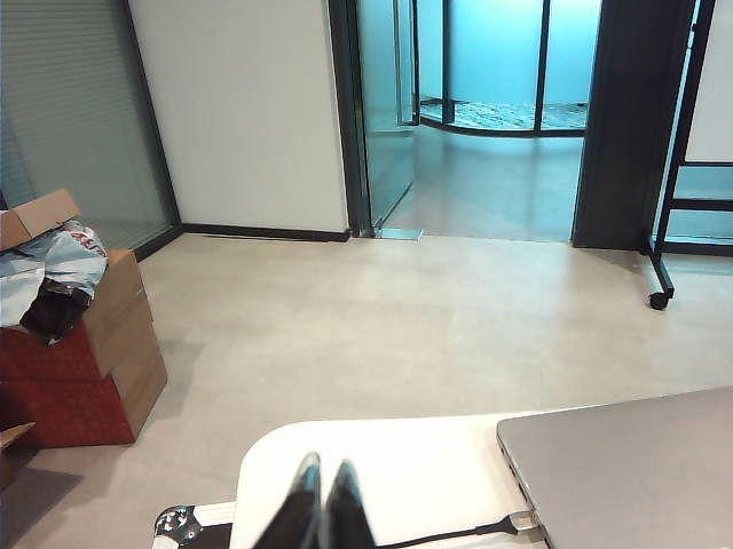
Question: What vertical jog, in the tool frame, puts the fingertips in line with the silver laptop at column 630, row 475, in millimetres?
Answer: It's 218 millimetres down.

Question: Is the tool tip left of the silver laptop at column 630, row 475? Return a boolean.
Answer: True

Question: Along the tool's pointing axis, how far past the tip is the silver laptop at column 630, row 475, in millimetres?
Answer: I'd say 187 millimetres.

